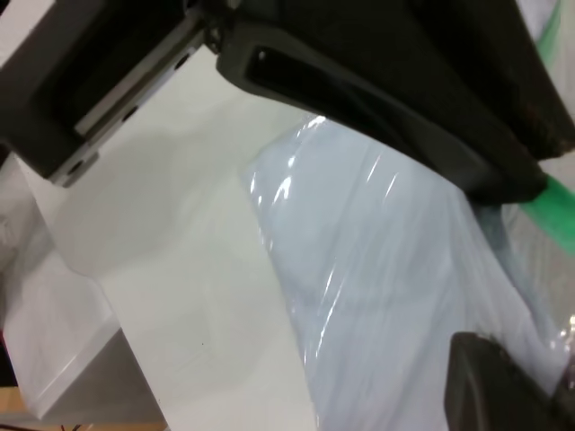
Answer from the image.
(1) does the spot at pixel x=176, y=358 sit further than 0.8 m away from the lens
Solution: No.
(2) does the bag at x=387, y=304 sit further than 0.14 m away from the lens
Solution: Yes.
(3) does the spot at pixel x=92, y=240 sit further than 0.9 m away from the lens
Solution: No.
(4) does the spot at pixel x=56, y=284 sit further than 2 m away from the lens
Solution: No.
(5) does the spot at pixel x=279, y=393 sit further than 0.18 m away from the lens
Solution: Yes.
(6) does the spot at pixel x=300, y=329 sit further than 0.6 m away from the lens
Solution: No.
